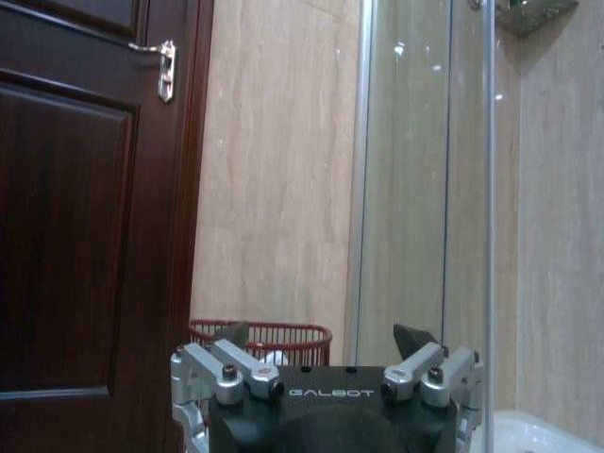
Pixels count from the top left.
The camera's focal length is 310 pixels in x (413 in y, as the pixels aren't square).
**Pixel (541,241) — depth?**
Approximately 121.3 cm.

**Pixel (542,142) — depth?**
Approximately 124.9 cm.

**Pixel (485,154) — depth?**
Approximately 63.7 cm.

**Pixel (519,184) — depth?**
Approximately 131.3 cm.

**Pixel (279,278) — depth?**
Approximately 91.8 cm.

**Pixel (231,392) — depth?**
Approximately 12.8 cm.

